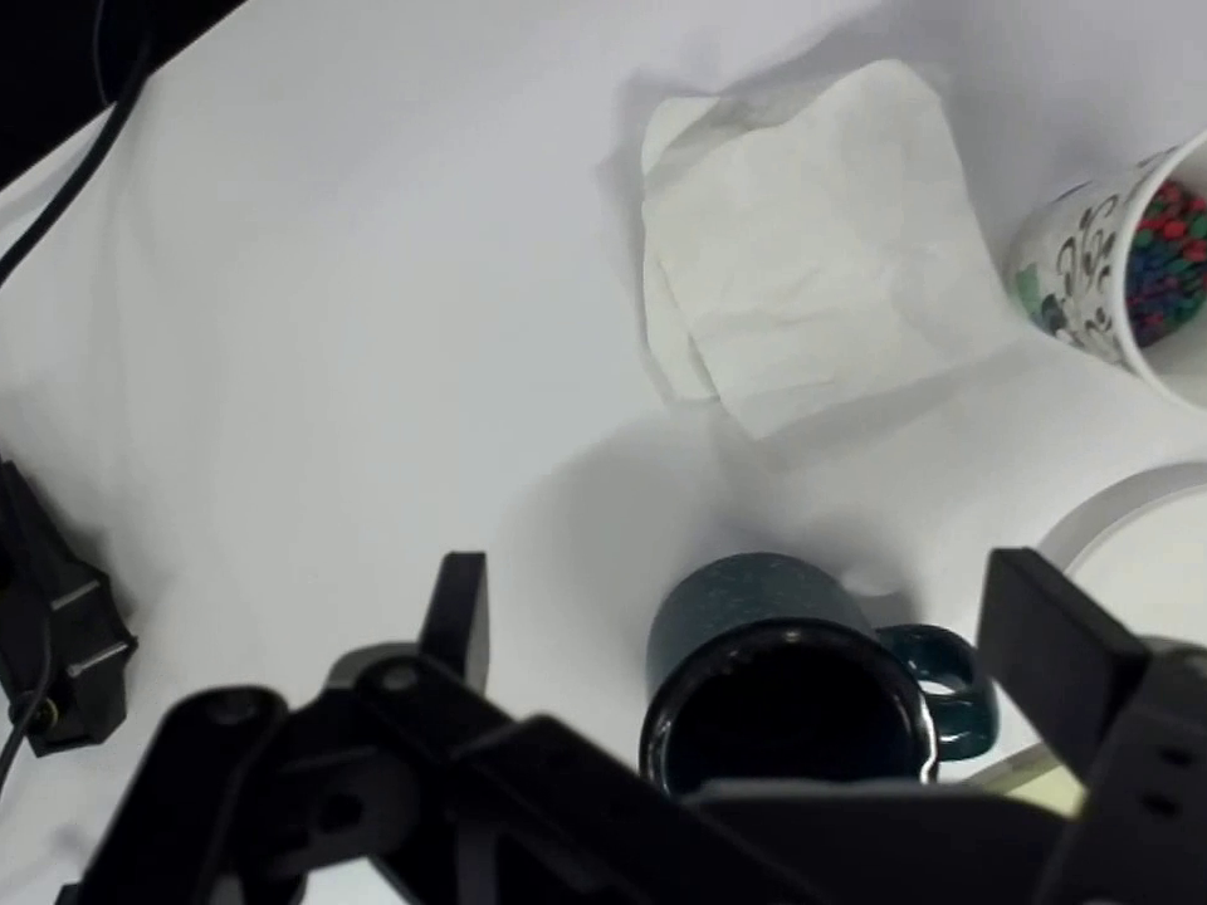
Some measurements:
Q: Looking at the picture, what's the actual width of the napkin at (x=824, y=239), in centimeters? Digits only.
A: 13
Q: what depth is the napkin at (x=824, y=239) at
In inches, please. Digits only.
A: 14
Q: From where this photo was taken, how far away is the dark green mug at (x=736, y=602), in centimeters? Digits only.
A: 34
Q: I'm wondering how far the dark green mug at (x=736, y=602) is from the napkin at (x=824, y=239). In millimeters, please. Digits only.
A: 146
